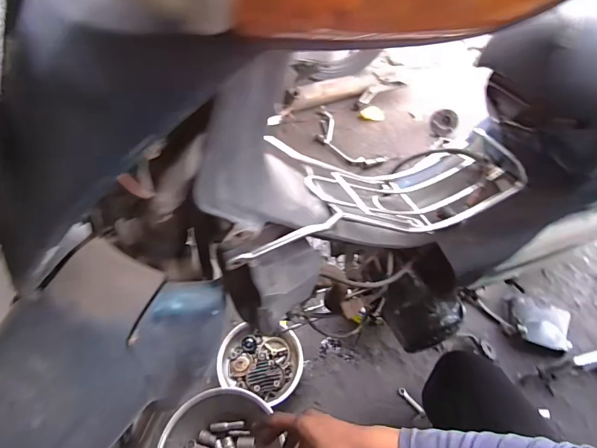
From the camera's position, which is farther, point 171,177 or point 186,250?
point 186,250

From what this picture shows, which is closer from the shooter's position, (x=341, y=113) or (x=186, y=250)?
(x=186, y=250)

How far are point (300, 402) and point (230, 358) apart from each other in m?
0.20

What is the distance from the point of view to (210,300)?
1.133 feet

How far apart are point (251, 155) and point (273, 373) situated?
0.75m

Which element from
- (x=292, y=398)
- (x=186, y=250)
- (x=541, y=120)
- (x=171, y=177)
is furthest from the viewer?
(x=292, y=398)

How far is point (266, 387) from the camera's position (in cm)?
86.5

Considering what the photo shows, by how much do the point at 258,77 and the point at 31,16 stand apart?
13.0 centimetres

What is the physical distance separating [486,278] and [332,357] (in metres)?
0.47

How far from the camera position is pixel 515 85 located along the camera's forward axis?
443 mm

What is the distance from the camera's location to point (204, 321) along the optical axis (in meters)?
0.34

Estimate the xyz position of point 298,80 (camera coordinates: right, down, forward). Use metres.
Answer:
(-0.002, -0.579, 1.426)

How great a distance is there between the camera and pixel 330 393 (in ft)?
2.89

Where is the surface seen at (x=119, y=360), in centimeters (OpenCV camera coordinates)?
(-15.2, 11.5, 29.5)

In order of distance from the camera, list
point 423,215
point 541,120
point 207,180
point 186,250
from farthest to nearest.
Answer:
point 423,215 → point 541,120 → point 186,250 → point 207,180

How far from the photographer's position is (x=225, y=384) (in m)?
0.88

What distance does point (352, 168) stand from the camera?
1.39 meters

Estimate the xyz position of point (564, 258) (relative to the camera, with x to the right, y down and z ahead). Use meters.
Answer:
(0.805, 0.104, 1.120)

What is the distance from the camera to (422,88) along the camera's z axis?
1567mm

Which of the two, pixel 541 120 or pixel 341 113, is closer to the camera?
pixel 541 120

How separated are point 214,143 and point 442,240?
44.1cm

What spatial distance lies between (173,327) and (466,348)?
2.891ft

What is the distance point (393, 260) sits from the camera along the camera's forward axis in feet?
1.92
